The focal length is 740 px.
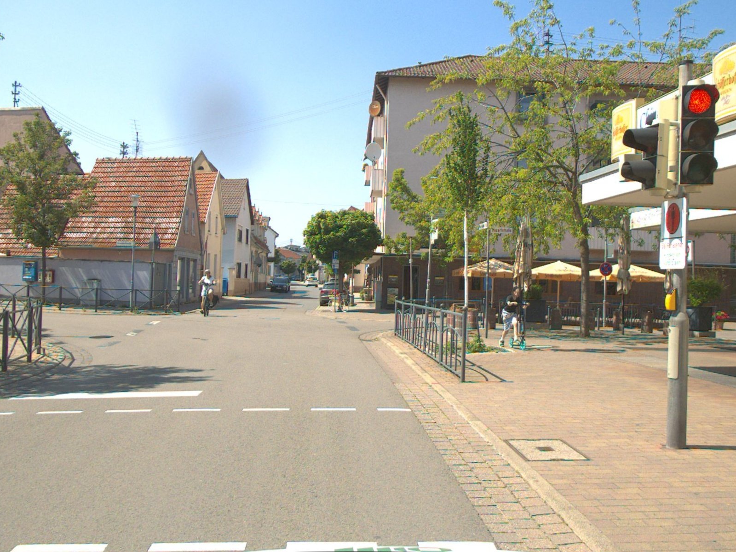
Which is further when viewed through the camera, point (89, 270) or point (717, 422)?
point (89, 270)

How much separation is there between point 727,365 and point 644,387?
367 centimetres

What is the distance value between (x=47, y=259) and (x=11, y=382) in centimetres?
2496

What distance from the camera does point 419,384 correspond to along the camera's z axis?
10.7 m

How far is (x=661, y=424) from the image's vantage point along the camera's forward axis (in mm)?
7396

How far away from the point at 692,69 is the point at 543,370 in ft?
19.8

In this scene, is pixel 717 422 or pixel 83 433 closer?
pixel 83 433

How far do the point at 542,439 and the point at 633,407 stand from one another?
2.09 m

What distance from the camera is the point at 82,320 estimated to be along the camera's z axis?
24.7m

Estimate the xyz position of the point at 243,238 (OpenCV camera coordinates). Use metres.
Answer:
(-10.29, -2.95, 60.92)

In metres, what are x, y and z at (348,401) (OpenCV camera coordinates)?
(-0.24, 1.43, 8.85)

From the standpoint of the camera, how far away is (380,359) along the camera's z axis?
46.1ft

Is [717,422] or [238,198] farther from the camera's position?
[238,198]

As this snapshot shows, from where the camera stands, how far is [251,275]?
224ft

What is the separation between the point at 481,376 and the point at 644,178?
5094 mm

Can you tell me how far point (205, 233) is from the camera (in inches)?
1754

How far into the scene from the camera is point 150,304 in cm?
3304

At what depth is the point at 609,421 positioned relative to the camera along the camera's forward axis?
24.8ft

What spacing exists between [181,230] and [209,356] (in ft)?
81.0

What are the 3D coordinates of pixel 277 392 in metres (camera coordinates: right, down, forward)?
(-1.17, 1.43, 9.56)

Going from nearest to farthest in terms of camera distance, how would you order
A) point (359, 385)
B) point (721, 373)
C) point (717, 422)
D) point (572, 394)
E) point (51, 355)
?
1. point (717, 422)
2. point (572, 394)
3. point (359, 385)
4. point (721, 373)
5. point (51, 355)

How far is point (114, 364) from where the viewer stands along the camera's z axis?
1363 cm

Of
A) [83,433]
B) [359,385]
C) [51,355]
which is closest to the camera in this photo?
[83,433]
